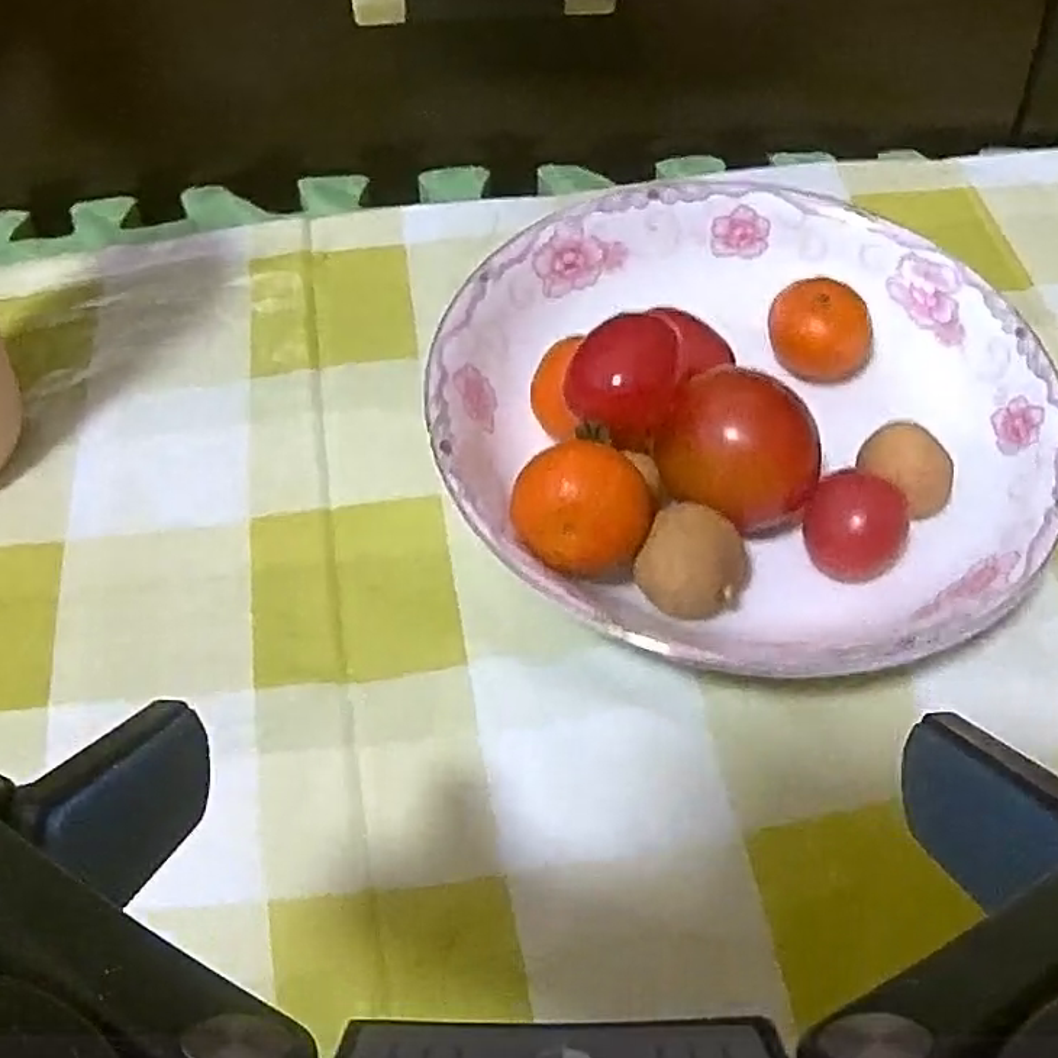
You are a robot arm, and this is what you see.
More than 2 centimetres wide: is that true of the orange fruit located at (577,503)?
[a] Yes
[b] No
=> [a]
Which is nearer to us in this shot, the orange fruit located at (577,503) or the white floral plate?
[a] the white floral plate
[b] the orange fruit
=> [b]
